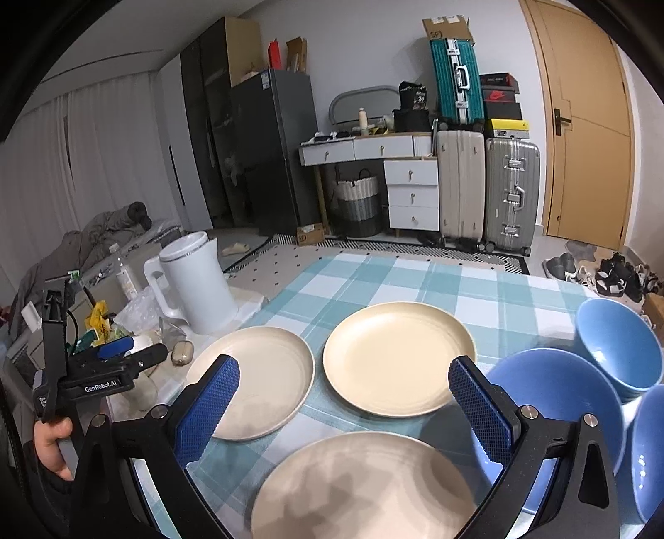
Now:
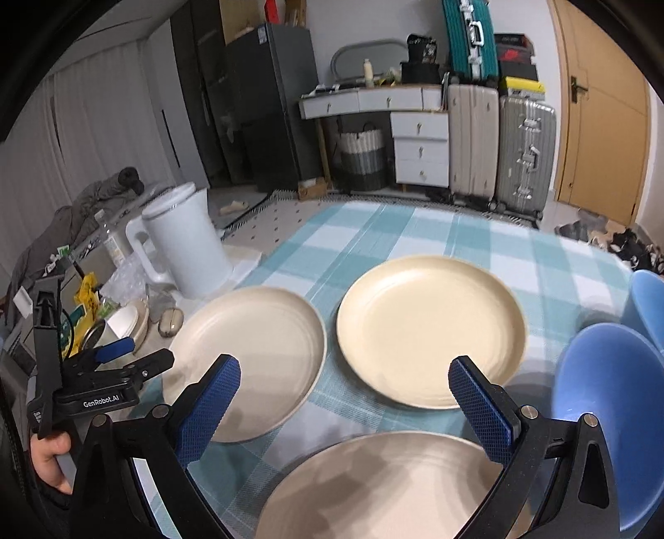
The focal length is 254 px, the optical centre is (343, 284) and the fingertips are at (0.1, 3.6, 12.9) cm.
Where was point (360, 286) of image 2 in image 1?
[344, 326]
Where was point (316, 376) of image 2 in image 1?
[305, 394]
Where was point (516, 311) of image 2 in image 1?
[470, 346]
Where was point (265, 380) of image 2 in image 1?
[262, 395]
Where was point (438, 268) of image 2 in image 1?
[409, 312]
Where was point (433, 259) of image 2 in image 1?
[405, 304]
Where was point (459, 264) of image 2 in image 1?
[427, 308]
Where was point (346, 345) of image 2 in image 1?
[331, 371]
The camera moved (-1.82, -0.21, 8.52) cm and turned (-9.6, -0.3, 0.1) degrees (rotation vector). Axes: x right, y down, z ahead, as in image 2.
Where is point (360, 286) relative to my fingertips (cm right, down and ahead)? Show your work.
Same point in image 1: (344, 326)
Lens distortion: small
Corrected for the turn = (344, 326) rotated by (9.6, 0.3, -0.1) degrees = (345, 283)
Disparity in x = 345 - 360 = -15 px
Pixels from centre = 345 - 343 = 2 px
Depth = (focal length * move right - pixels from centre * move ahead) / disparity = (254 * (-1.82) - 2 * 8.52) / (-15) = (-462.28 - 17.04) / (-15) = -479.32 / (-15) = 32.0 cm
Right of the camera = (x - centre x) * depth / focal length = (360 - 343) * 32.0 / 254 = 2.1 cm
Down from the camera = (y - centre y) * depth / focal length = (286 - 284) * 32.0 / 254 = 0.3 cm
Offset = (right, down, depth) - fingertips = (2.1, 0.3, 32.0) - (0.1, 3.6, 12.9) = (2.0, -3.3, 19.1) cm
If I closed now, would that point be between the fingertips? no
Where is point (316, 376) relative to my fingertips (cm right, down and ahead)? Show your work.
Same point in image 1: (305, 394)
Lens distortion: too large to triangulate
Estimated depth ≈ 22.8 cm
Right of the camera ≈ -2.6 cm
Down from the camera ≈ 8.7 cm
Offset = (right, down, depth) - fingertips = (-2.6, 8.7, 22.8) - (0.1, 3.6, 12.9) = (-2.7, 5.1, 9.9) cm
If I closed now, would that point be between the fingertips? no
